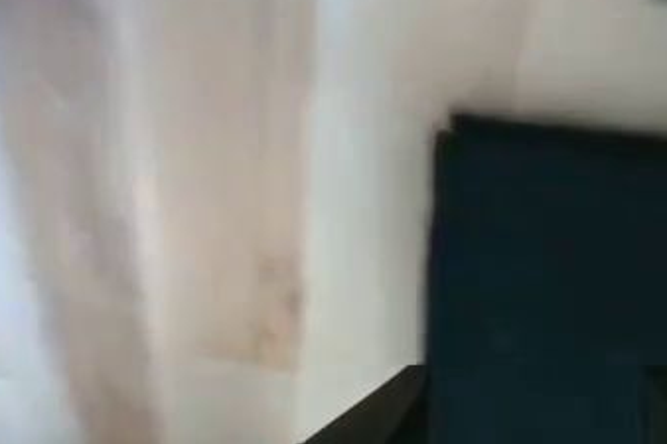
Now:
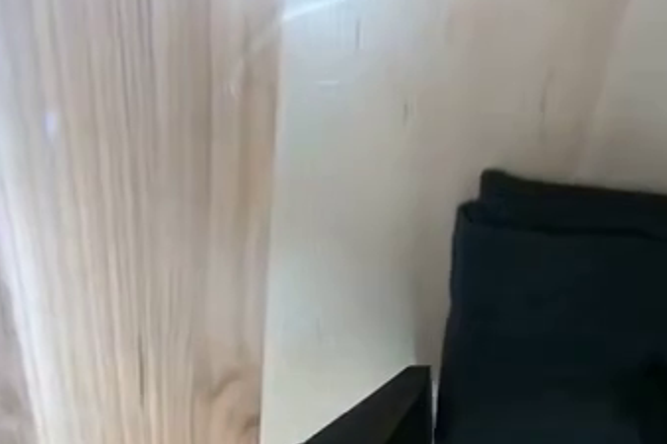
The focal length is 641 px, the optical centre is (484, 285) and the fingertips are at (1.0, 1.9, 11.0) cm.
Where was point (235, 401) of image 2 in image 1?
[284, 285]
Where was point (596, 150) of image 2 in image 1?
[524, 99]
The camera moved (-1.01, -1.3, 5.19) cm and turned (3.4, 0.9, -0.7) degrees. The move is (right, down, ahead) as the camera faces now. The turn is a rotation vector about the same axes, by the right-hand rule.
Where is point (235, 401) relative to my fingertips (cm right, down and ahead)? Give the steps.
Match in image 1: (284, 285)
Lens distortion: small
Corrected for the turn = (284, 285) rotated by (-3.4, -0.9, 0.7) degrees = (272, 321)
Shift in y = 321 - 401 = -80 px
Pixels from centre = 321 - 285 = 36 px
Depth = (focal length × move down - pixels from centre × move ahead) / shift = (641 × (-1.3) - 36 × 5.19) / (-80) = (-833.3 - 186.84) / (-80) = -1020.14 / (-80) = 12.8 cm
Right of the camera = (x - centre x) × depth / focal length = (235 - 484) × 12.8 / 641 = -5.0 cm
Down from the camera = (y - centre y) × depth / focal length = (401 - 285) × 12.8 / 641 = 2.3 cm
Offset = (right, down, depth) - fingertips = (-5.0, 2.3, 12.8) - (1.0, 1.9, 11.0) = (-6.0, 0.4, 1.8) cm
Would the fingertips close on that exact spot? no
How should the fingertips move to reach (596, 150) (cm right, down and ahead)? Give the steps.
Match in image 1: (524, 99)
Lens distortion: small
Corrected for the turn = (524, 99) rotated by (-3.4, -0.9, 0.7) degrees = (515, 140)
Shift in x = 515 - 596 = -81 px
Pixels from centre = 515 - 484 = 31 px
Depth = (focal length × move right - pixels from centre × move ahead) / shift = (641 × (-1.01) - 31 × 5.19) / (-81) = (-647.41 - 160.89) / (-81) = -808.3 / (-81) = 10.0 cm
Right of the camera = (x - centre x) × depth / focal length = (596 - 484) × 10.0 / 641 = 1.7 cm
Down from the camera = (y - centre y) × depth / focal length = (150 - 285) × 10.0 / 641 = -2.1 cm
Offset = (right, down, depth) - fingertips = (1.7, -2.1, 10.0) - (1.0, 1.9, 11.0) = (0.7, -4.0, -1.0) cm
Would the fingertips close on that exact spot? no
